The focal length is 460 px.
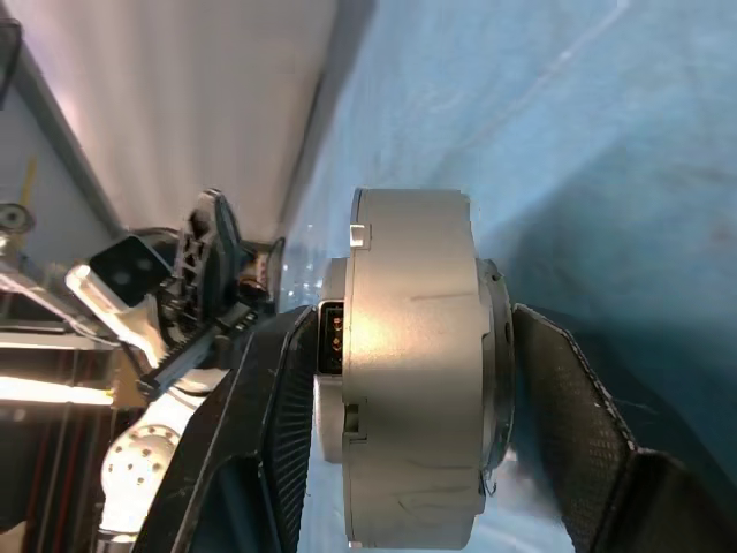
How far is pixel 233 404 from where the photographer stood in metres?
0.068

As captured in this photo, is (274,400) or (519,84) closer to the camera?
(274,400)

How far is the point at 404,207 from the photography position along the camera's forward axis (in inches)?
4.07

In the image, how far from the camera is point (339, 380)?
0.311 feet

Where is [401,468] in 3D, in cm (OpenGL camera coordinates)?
(0.7, -3.6, -8.5)

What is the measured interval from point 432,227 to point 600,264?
0.046m

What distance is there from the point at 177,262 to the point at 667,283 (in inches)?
8.39

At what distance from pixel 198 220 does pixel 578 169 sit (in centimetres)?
17.2

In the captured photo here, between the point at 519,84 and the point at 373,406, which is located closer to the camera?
the point at 373,406

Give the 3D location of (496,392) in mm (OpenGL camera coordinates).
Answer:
(28, -23, -92)

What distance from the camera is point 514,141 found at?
0.158 meters

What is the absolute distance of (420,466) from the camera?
0.276 feet

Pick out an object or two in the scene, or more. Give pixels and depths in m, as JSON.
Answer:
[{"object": "housing", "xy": [415, 404], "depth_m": 0.082}]

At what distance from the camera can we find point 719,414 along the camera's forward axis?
0.079 m

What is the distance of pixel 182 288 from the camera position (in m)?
0.240

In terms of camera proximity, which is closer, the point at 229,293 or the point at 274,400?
the point at 274,400

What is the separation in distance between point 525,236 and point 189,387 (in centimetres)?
23.2

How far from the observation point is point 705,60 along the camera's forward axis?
93mm
